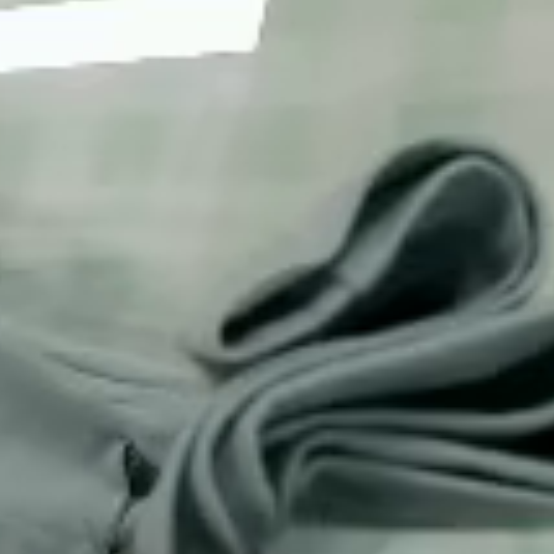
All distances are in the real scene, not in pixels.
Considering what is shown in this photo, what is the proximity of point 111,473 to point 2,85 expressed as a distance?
0.867 ft

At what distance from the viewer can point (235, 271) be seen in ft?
1.764

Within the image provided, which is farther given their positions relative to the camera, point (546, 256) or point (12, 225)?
point (12, 225)

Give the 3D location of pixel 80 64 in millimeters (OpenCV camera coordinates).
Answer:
(-104, -113, 630)

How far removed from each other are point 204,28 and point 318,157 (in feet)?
0.358

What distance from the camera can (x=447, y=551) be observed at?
0.454 meters

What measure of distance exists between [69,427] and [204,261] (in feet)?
0.342

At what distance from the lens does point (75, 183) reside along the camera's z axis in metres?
0.596

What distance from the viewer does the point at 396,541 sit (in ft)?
1.514

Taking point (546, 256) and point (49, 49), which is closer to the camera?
point (546, 256)

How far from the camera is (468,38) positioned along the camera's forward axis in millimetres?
538

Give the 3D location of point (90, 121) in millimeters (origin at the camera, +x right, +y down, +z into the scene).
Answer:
(-96, -80, 609)

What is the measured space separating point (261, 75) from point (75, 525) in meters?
0.236

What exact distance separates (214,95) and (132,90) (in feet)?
0.162

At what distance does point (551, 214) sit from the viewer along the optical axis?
0.490 metres

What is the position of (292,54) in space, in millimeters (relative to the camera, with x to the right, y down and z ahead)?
(7, -106, 575)

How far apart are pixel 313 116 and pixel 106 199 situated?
11.1 centimetres

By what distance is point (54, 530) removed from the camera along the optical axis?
47.4cm

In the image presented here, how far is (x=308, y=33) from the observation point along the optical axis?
0.576m

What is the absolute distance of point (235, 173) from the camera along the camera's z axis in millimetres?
559
